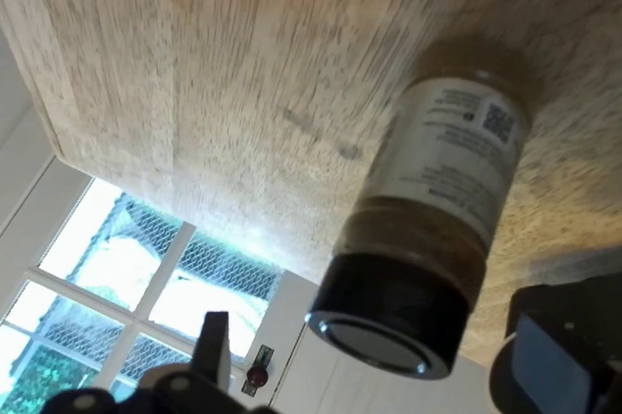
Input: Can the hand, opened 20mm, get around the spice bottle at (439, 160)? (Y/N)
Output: N.
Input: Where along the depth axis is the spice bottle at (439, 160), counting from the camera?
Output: 15.4cm.
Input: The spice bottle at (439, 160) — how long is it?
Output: 11.0cm.
